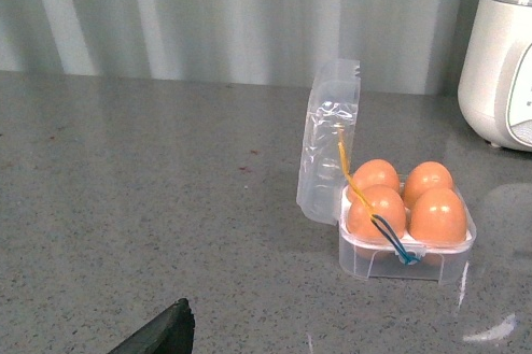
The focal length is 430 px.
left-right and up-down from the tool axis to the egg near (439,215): Right by 69 mm, down by 76 mm.
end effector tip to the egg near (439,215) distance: 213 mm.
